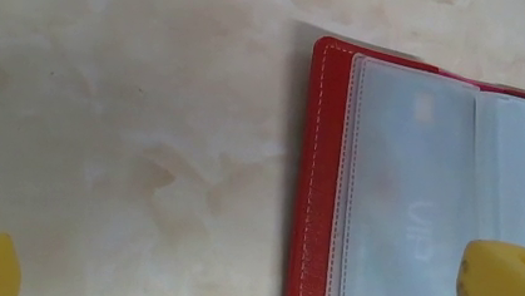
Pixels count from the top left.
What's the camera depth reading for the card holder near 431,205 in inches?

About 6.9 in.

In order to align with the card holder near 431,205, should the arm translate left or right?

Right.

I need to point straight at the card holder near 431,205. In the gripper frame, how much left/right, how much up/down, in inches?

2.7 in right and 1.8 in down.

